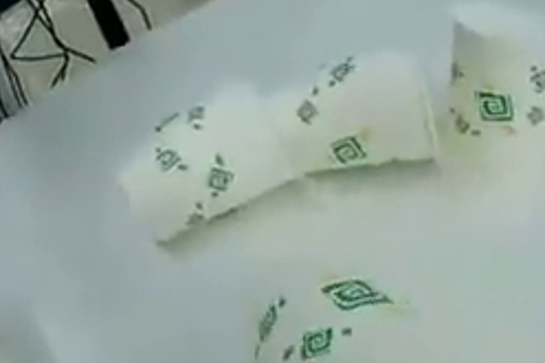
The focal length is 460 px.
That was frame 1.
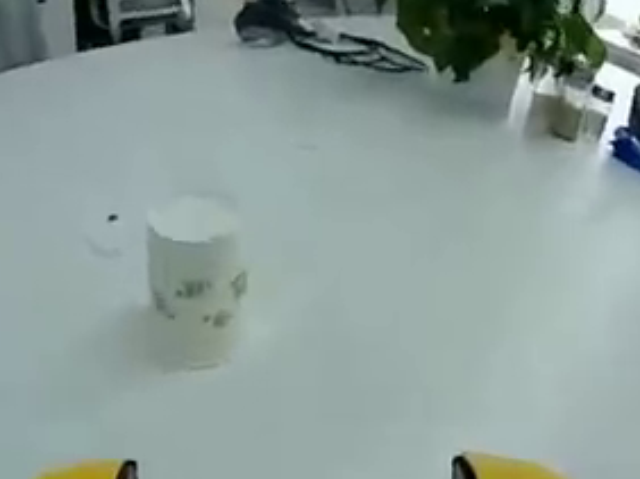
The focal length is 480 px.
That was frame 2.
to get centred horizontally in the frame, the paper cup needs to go right.
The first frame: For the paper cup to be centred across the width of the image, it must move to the left.
